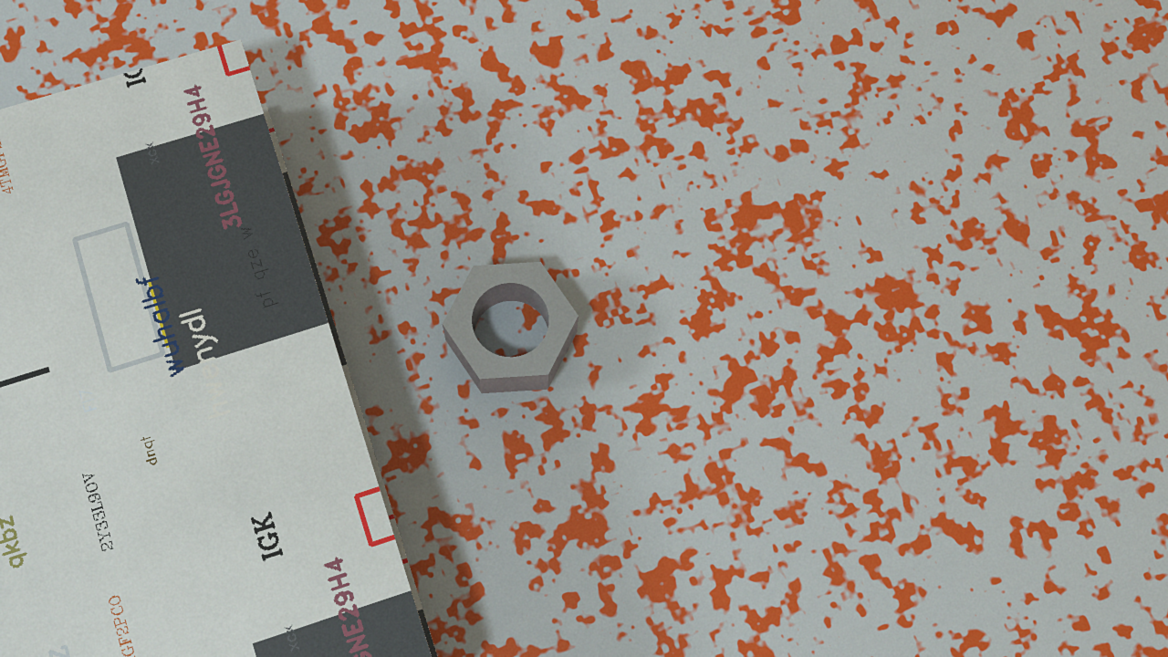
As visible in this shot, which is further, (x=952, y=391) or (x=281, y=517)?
(x=952, y=391)

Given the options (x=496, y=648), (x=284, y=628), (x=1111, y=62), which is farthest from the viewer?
(x=1111, y=62)

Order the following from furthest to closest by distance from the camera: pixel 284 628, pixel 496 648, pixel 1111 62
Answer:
pixel 1111 62, pixel 496 648, pixel 284 628

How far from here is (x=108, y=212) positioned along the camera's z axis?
335mm

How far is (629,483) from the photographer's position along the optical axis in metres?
0.358

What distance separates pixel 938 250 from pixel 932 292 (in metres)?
0.010

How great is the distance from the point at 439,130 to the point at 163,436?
102mm

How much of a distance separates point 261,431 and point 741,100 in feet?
0.457

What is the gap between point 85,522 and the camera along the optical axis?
31.8 cm

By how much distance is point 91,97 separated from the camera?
34.2 centimetres

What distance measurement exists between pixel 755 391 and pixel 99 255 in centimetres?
14.4

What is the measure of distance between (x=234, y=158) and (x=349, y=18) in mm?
64

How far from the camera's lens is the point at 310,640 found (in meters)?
0.313

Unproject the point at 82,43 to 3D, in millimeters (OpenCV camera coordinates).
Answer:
(-118, -67, 384)

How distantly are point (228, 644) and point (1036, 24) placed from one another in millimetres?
236

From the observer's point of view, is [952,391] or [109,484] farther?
[952,391]

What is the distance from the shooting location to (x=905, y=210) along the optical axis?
1.239 feet

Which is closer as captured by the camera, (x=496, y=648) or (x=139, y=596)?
(x=139, y=596)

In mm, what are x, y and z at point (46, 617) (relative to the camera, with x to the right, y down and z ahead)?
(-103, 55, 312)

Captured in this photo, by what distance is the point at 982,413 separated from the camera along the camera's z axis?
36.5cm

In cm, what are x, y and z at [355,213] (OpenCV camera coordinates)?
(-5.2, -2.6, 37.4)

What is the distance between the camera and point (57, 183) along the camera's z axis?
0.336 metres

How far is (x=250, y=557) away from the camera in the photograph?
317 millimetres
